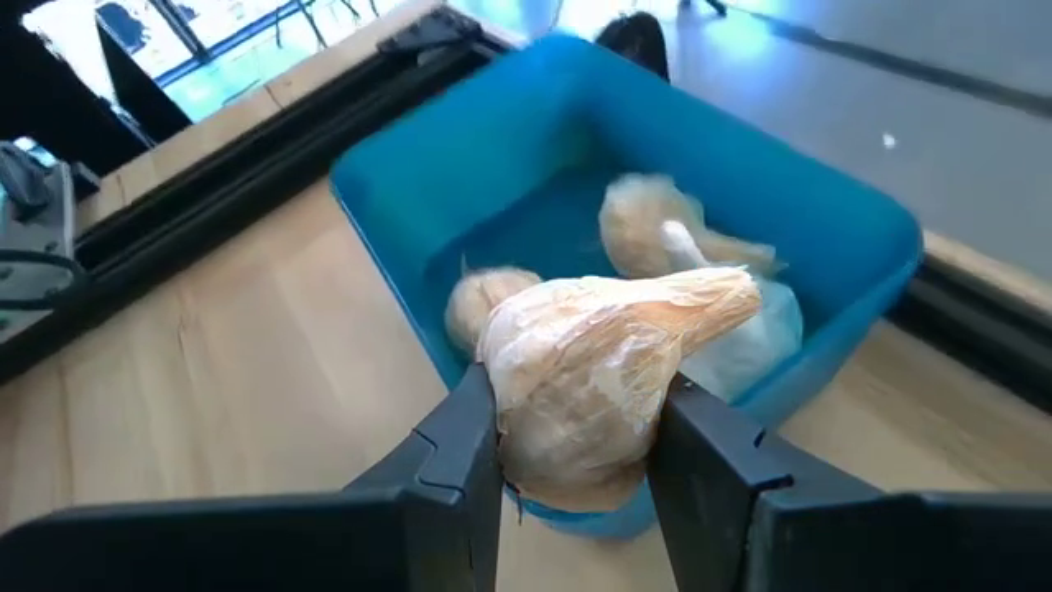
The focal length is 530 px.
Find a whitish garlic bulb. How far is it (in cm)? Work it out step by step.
Location: (585, 342)
Endpoints: (615, 280), (631, 493)
Size in the image = √((631 - 615)² + (493 - 280)²) = 214 px
Actual size ≈ 3.8 cm
Distance from the camera = focal length · actual size / size in the image = 530 · 3.8 / 214 = 9.4 cm
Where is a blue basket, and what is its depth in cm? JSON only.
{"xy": [472, 186], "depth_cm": 26.3}
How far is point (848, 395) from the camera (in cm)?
17.9
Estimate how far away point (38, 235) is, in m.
0.345
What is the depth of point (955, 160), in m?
1.265
